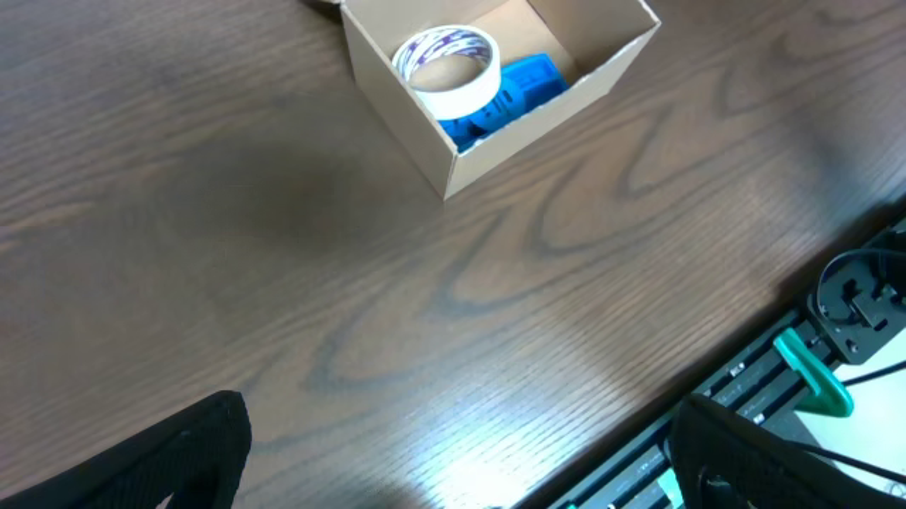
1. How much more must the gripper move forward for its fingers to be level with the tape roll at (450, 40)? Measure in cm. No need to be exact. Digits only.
37
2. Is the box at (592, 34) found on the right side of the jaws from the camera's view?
yes
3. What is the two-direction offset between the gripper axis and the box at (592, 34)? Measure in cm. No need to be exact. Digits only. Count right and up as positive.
(12, 7)
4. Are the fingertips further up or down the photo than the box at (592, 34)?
down
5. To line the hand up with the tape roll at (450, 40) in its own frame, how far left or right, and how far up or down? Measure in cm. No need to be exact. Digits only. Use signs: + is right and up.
(-1, 7)
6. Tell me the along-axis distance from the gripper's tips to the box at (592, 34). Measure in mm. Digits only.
370
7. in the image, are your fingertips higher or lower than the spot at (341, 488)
higher
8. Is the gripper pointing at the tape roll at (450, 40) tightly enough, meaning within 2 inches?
no
